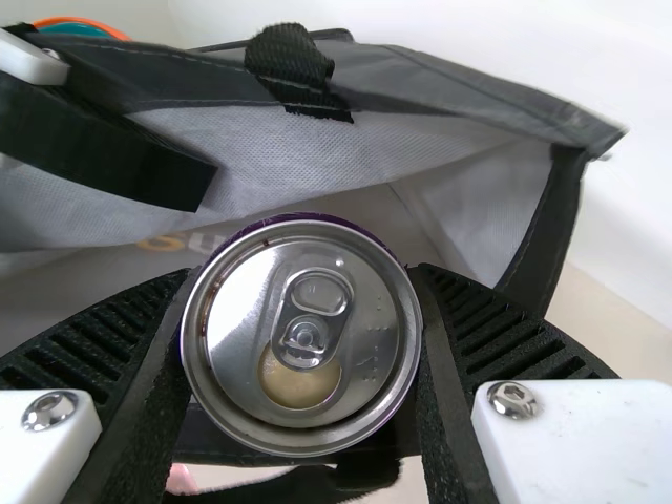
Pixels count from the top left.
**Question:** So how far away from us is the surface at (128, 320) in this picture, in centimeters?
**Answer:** It's roughly 9 centimeters from the lens.

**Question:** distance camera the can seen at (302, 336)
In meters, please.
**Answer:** Depth: 0.09 meters.

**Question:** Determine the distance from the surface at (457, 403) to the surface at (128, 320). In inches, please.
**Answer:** I'd say 3 inches.

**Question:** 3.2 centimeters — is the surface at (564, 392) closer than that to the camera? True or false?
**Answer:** false

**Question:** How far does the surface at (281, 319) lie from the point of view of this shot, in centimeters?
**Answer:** It's 9 centimeters away.

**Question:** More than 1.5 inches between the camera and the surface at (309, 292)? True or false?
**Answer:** true

